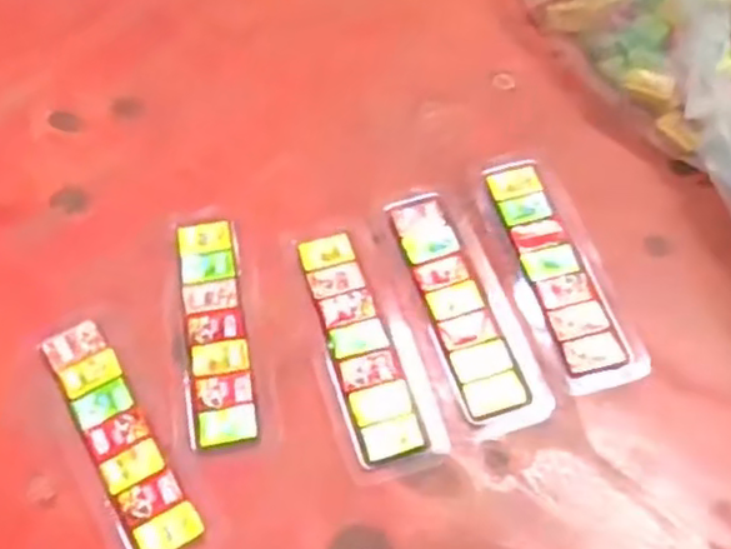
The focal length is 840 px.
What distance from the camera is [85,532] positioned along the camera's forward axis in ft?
1.180

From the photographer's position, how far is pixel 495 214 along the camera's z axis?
1.423 feet

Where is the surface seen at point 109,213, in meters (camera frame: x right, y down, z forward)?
(-0.137, -0.033, 0.451)

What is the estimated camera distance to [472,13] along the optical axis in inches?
20.39

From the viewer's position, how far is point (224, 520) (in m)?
0.361

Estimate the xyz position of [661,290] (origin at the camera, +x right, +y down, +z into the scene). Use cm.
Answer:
(14.6, 0.8, 41.2)

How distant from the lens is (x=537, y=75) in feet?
1.610

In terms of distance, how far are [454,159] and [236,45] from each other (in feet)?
0.527

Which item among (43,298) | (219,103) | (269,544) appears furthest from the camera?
(219,103)

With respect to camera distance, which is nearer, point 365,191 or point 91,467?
point 91,467

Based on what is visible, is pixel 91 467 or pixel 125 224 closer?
pixel 91 467

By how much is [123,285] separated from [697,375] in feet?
0.924

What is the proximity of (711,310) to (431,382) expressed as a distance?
14.3 cm

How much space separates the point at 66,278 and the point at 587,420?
0.266m

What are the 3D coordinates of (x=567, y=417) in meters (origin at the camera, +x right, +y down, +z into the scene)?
(0.093, 0.065, 0.381)

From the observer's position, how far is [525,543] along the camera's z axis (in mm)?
354

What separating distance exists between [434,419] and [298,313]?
8.4 cm

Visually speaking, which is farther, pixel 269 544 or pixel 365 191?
pixel 365 191

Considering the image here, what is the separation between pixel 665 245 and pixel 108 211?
29.3 centimetres

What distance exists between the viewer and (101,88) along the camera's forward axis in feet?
1.646

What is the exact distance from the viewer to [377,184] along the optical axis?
1.484 ft

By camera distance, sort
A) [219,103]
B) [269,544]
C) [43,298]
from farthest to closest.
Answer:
[219,103], [43,298], [269,544]

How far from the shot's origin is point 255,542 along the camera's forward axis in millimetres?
359
